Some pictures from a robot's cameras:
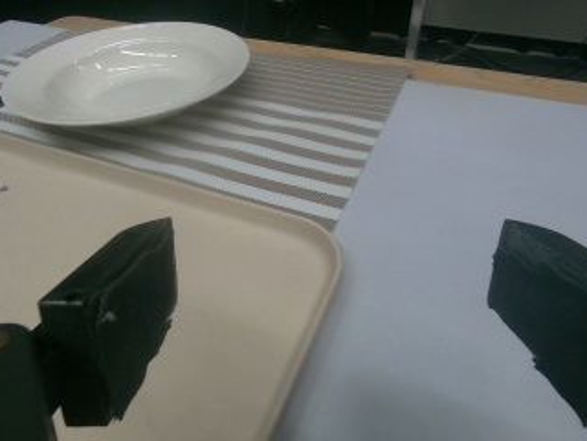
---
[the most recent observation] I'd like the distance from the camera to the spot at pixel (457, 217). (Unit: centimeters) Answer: 25.3 cm
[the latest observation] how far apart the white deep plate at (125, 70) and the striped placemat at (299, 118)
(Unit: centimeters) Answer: 20.1 cm
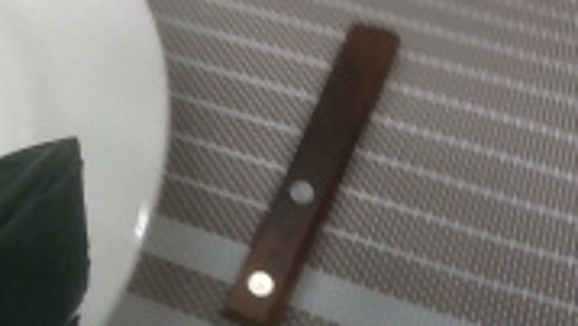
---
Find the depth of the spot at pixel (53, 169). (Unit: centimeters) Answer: 8.5 cm
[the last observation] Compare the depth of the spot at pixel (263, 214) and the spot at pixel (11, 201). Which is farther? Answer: The spot at pixel (263, 214)
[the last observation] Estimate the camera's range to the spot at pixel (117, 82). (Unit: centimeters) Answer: 17.4 cm
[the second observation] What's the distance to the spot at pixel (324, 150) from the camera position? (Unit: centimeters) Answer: 19.1 cm
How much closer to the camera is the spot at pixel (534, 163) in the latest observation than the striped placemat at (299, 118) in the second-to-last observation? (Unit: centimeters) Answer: 14.8 cm
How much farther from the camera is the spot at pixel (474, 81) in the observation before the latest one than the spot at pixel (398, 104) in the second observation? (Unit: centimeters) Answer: 21.8 cm
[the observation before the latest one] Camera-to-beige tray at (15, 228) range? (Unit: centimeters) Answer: 25.5 cm
